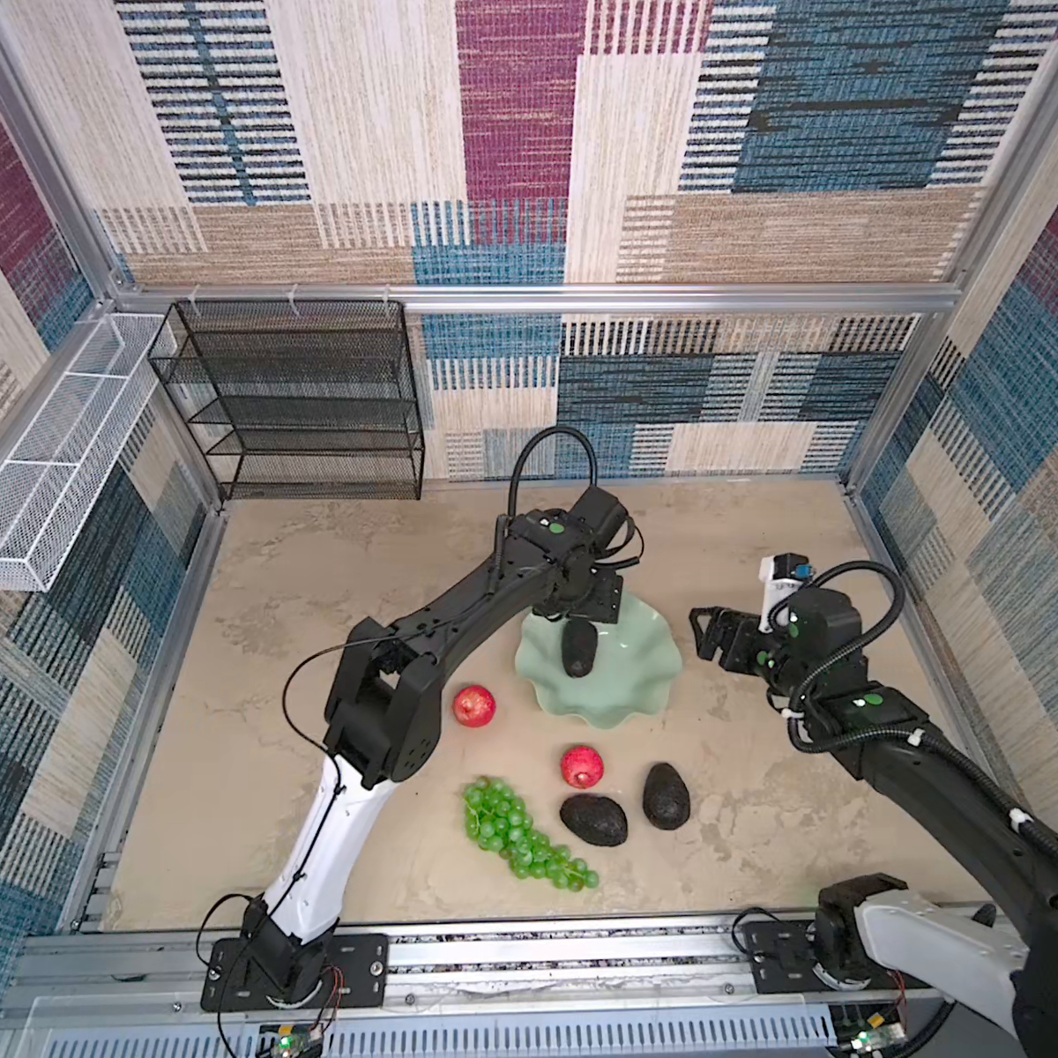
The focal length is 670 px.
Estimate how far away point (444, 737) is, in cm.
92.9
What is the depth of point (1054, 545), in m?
0.818
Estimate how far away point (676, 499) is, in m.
1.214
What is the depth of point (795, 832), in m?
0.847
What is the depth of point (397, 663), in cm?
60.0
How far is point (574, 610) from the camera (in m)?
0.823
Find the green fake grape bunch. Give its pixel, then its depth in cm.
(497, 821), 81.2 cm
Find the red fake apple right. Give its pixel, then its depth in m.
(583, 767), 0.847 m
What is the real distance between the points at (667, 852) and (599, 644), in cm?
29.5
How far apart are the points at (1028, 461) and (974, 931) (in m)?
0.598
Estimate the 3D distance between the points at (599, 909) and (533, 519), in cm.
47.1
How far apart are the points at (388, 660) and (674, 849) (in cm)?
47.4
